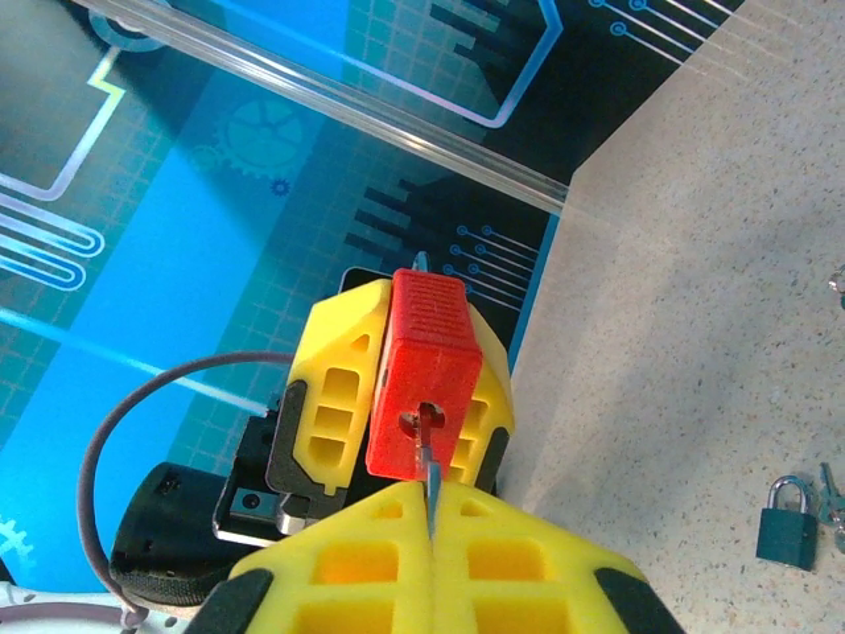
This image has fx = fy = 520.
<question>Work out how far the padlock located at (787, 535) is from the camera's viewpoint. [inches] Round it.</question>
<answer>It's 9 inches away.</answer>
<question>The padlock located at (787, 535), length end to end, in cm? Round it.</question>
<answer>I'd guess 4 centimeters.</answer>
